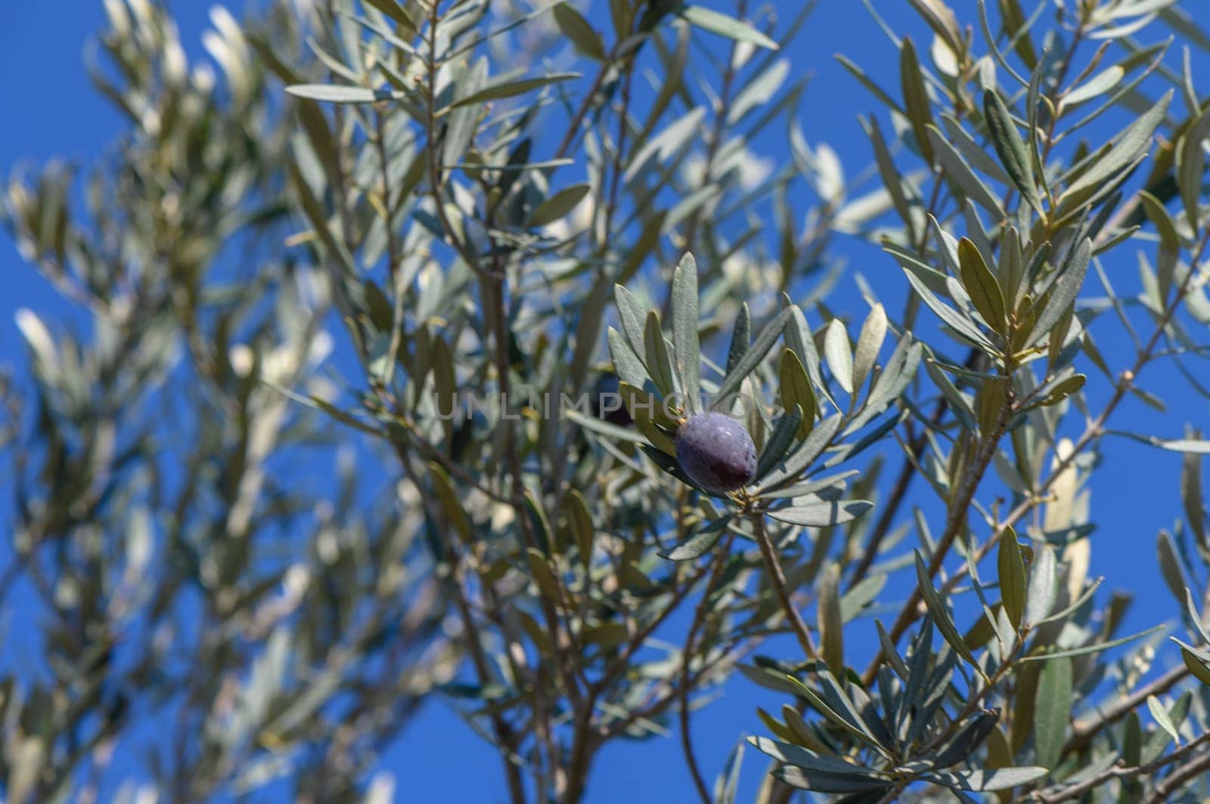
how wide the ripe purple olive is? approximately 0.7 inches
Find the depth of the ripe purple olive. approximately 20.1 inches
